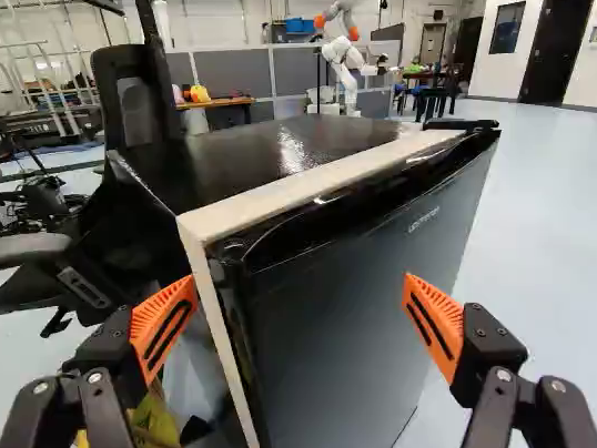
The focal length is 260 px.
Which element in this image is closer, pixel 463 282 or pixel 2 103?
pixel 463 282

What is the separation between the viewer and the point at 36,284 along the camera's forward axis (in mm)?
624

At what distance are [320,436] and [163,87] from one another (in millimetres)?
753

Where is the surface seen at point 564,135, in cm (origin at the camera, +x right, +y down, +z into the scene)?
(351.0, -116.5, 343.3)

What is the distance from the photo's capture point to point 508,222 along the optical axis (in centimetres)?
166.6

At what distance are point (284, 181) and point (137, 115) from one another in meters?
0.55

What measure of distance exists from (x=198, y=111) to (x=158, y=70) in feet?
8.40

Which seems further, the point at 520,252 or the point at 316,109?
the point at 316,109

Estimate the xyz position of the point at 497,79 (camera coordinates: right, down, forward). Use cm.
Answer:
(458.1, -333.2, 603.0)

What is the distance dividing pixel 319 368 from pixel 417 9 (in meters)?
8.57

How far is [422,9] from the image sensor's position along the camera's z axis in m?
6.32

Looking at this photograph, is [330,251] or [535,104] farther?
[535,104]

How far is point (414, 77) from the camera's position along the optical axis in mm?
5112

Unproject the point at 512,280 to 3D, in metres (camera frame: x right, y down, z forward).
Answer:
(0.996, 0.262, 1.230)

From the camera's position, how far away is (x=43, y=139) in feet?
12.62

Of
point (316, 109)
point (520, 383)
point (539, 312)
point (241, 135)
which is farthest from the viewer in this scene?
point (316, 109)

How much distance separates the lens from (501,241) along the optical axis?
149.5cm

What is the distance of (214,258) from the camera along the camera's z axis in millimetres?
163

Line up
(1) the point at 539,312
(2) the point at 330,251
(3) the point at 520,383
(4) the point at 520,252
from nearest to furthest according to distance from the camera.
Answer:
1. (3) the point at 520,383
2. (2) the point at 330,251
3. (1) the point at 539,312
4. (4) the point at 520,252

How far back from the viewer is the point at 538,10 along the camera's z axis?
4.99 m

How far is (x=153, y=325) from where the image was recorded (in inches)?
5.15

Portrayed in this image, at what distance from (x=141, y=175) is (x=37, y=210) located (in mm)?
1996

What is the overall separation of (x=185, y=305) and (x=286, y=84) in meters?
3.31
